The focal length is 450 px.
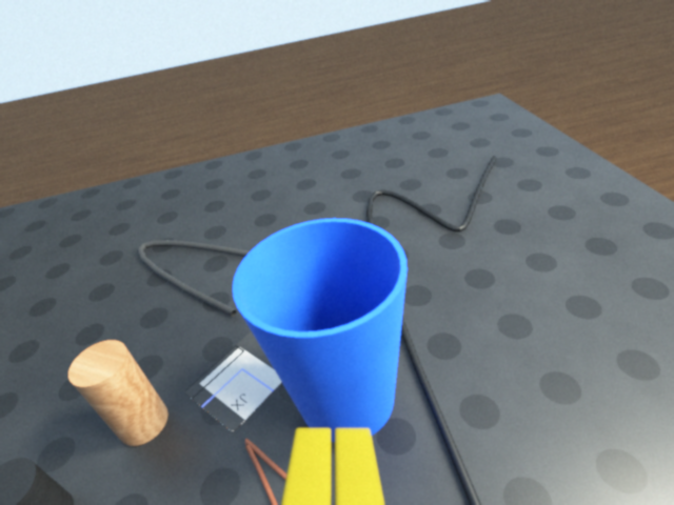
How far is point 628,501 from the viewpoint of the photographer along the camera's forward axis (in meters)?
0.229

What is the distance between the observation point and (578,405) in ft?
0.890

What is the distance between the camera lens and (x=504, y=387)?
28.7 cm

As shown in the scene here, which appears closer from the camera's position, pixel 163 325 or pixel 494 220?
pixel 163 325

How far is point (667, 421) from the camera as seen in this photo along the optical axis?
0.257 metres

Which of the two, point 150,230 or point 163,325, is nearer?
point 163,325

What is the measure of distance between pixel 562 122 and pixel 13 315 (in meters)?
2.487

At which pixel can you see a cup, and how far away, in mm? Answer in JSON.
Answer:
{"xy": [324, 296], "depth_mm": 285}

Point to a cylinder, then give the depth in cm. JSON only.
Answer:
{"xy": [119, 391], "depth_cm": 26.2}

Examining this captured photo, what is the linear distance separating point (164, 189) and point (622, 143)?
2.178 meters

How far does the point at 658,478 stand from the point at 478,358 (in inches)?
4.37

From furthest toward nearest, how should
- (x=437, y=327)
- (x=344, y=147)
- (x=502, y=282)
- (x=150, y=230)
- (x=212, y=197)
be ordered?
(x=344, y=147) > (x=212, y=197) > (x=150, y=230) > (x=502, y=282) > (x=437, y=327)

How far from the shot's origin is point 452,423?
274 mm

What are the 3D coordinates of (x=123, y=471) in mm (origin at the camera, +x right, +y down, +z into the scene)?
(-132, 136, 279)

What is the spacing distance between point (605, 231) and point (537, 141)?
0.581ft

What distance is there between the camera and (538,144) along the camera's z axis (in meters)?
0.519

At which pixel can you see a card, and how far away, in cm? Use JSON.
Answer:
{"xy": [236, 384], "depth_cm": 31.7}

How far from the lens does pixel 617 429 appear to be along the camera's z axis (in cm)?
25.7

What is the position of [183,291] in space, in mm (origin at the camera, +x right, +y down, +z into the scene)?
(-137, 35, 404)

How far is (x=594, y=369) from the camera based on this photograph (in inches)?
11.35
